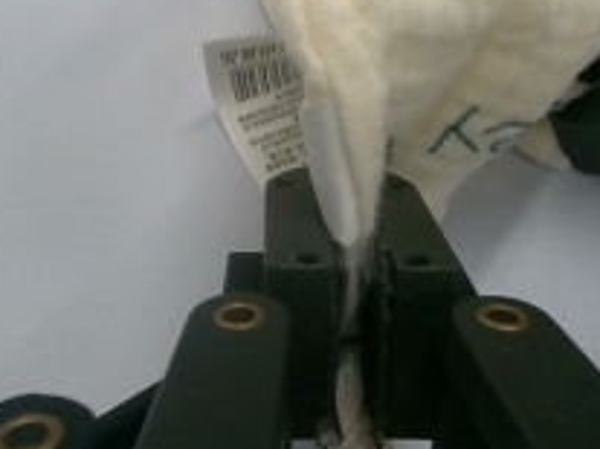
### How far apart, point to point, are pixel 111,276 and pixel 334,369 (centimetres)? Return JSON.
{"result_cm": 4.6}

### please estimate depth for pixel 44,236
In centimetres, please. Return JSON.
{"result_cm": 11.0}

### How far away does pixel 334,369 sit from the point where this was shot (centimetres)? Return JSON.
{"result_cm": 8.6}

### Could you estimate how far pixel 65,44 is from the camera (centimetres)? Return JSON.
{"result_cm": 13.1}

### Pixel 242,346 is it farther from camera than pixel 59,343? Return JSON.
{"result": false}

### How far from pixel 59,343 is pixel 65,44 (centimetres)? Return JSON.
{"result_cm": 6.5}

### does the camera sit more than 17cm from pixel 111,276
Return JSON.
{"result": false}

